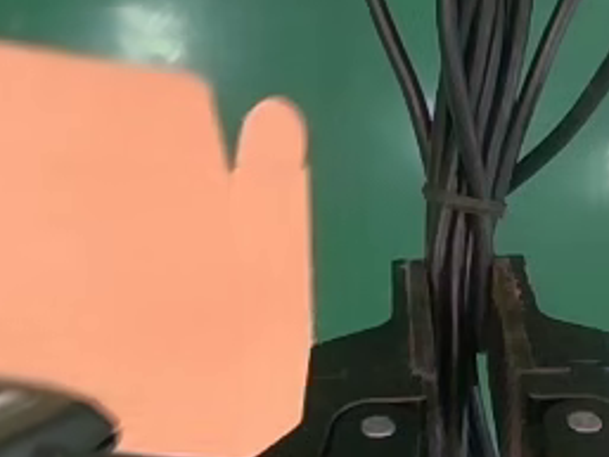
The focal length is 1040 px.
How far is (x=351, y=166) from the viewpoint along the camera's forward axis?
0.74 metres

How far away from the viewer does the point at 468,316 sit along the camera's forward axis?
149mm

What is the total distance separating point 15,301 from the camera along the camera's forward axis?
1.551 ft

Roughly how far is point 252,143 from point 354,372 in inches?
17.30

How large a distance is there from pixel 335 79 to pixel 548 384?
644 millimetres

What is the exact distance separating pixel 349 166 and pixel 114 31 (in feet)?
0.65

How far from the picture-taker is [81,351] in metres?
0.49

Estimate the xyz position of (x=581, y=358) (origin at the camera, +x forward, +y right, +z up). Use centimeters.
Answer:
(12.7, 3.5, -1.6)

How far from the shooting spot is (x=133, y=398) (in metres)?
0.50

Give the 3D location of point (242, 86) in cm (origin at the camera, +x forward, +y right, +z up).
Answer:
(68.5, -3.8, 9.2)

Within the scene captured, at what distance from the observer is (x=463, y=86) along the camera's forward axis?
0.465ft

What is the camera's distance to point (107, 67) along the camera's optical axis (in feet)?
1.68

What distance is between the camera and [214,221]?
0.54 m

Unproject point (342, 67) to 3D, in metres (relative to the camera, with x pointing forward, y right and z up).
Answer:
(0.761, 0.029, 0.117)

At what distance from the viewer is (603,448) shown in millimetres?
107
